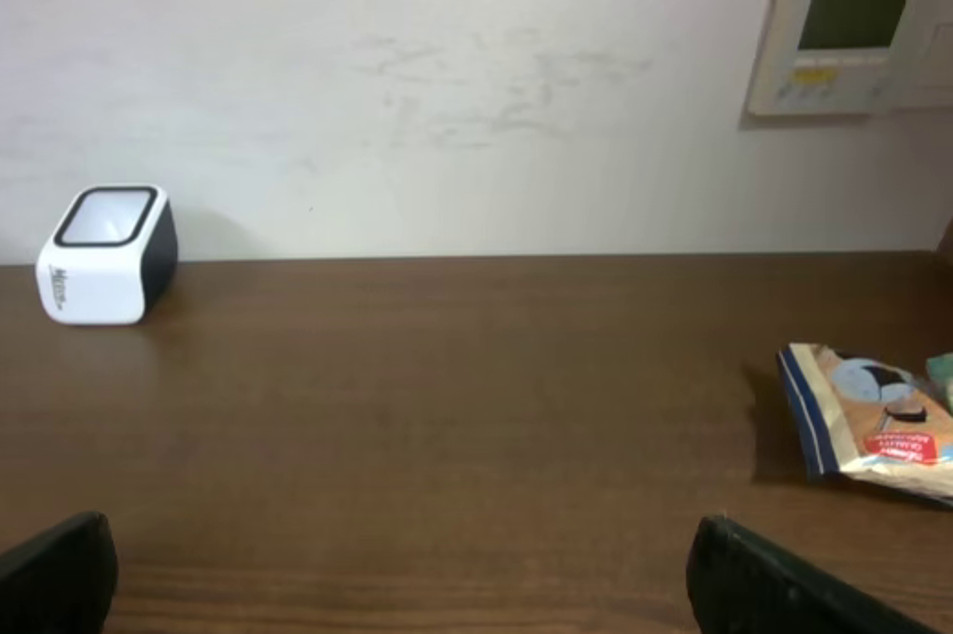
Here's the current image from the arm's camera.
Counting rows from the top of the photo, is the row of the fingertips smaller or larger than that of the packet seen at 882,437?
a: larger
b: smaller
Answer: a
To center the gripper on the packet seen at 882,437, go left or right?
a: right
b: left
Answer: a
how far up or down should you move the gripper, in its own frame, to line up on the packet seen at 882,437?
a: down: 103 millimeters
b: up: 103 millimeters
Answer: a
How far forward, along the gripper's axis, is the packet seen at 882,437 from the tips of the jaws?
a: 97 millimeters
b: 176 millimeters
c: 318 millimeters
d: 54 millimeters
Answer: b
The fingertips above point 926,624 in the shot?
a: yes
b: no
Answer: a
